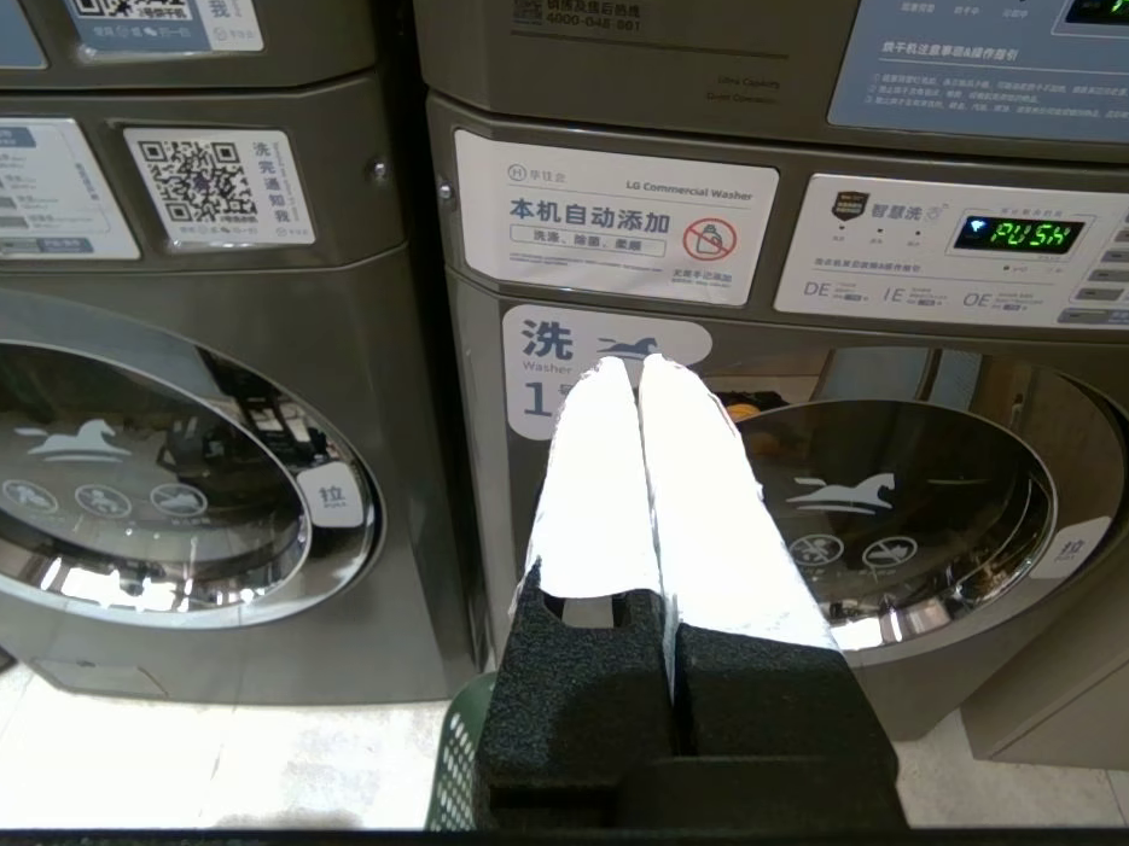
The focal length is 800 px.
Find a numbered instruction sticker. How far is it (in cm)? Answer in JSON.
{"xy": [634, 226], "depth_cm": 49.0}
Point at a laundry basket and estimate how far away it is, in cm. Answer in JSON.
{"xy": [452, 741], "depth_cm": 94.4}
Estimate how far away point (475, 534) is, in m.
0.951
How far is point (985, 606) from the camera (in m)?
0.843
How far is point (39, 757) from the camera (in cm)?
115.8
